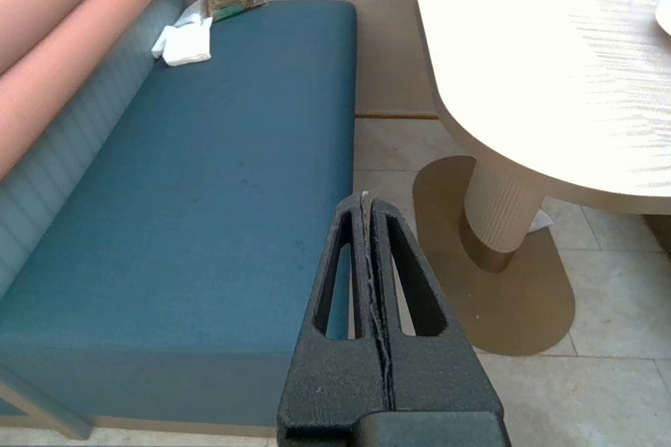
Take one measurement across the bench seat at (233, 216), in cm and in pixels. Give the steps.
Physical size ≈ 108.6 cm
Opposite edges: (100, 420), (355, 30)
Size in the image = √((355 - 100)² + (420 - 30)²) = 466 px
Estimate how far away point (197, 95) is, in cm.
93.2
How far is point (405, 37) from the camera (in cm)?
140.2
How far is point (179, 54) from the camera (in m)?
1.049
